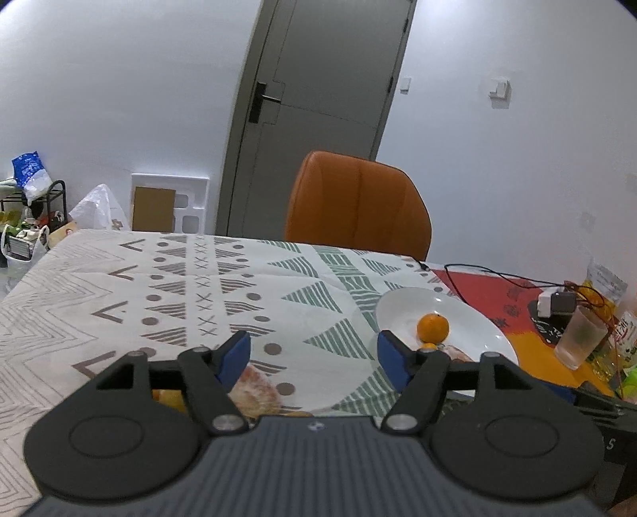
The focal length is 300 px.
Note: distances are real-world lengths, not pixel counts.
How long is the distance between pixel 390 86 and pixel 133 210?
5.491 feet

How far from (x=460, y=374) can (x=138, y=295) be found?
34.1 centimetres

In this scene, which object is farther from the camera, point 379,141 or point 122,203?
point 379,141

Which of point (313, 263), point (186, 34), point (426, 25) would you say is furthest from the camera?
point (426, 25)

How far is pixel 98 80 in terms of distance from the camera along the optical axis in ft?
3.417

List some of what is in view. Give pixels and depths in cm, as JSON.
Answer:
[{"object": "counter", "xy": [120, 286], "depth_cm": 30.9}]

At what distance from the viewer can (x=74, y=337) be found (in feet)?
0.716

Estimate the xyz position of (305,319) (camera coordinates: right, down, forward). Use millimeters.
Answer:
(-13, 64, 350)

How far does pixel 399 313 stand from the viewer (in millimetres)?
383

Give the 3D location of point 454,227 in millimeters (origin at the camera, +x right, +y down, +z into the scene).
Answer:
(584, -164, 1150)

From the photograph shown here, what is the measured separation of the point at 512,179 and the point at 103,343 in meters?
1.170

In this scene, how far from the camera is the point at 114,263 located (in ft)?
1.140

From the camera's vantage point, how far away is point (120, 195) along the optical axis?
1.403 meters

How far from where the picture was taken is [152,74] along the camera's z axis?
1.150 metres

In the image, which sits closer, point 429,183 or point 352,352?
point 352,352

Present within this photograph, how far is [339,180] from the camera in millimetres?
781

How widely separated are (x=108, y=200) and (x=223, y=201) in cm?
66.9

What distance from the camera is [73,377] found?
0.595ft
